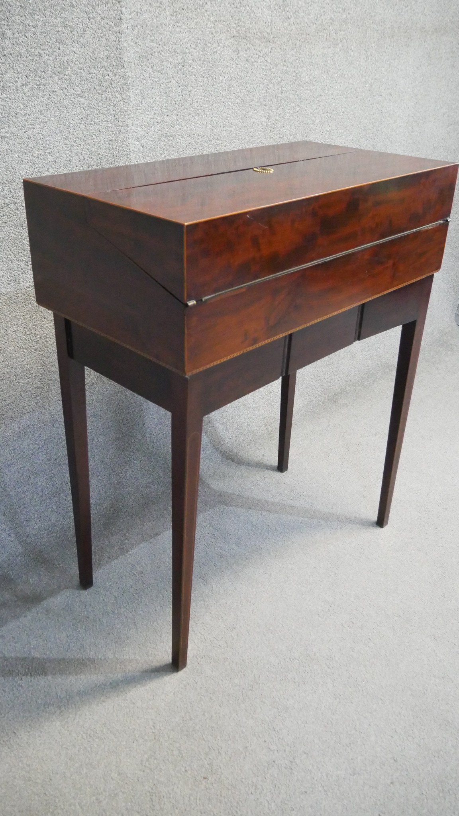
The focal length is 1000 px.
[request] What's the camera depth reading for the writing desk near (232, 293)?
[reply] 1.71 m
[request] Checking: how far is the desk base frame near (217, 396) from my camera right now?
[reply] 1.85 m
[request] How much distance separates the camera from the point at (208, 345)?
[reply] 1.71 m
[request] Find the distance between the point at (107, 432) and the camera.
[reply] 2.46 m
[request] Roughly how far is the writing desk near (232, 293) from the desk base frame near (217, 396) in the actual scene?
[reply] 0.22 m
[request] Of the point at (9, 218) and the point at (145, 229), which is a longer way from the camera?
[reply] The point at (9, 218)
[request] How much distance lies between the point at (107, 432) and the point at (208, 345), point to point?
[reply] 0.81 m
